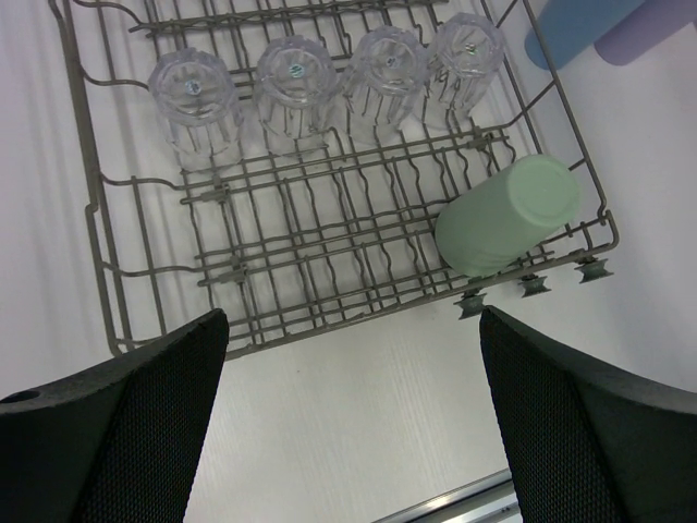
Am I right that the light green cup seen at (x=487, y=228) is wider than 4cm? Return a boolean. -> True
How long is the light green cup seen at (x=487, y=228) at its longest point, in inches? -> Best guess, 5.6in.
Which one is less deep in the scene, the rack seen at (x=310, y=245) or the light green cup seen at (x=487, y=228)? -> The light green cup is in front.
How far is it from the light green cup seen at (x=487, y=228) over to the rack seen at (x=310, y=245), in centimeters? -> Looks like 16.8cm.
